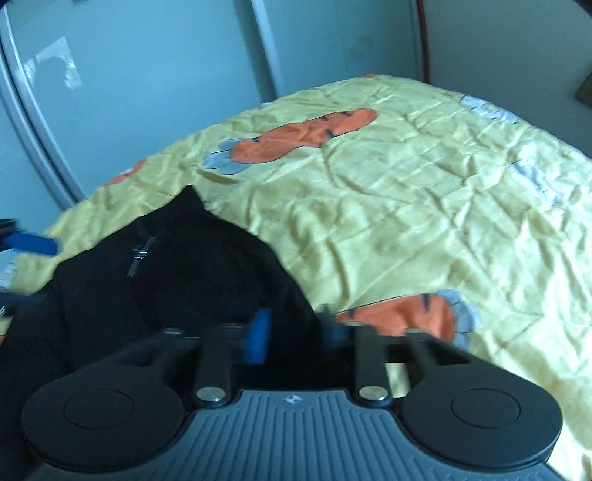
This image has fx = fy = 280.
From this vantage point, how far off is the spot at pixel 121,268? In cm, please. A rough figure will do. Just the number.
21

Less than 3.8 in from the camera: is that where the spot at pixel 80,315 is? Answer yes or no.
No

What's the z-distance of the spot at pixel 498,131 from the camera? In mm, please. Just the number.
274

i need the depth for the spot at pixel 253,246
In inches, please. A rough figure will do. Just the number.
8

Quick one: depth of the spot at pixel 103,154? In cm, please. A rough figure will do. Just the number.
63

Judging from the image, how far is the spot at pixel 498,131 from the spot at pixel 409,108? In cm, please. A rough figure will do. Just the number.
14

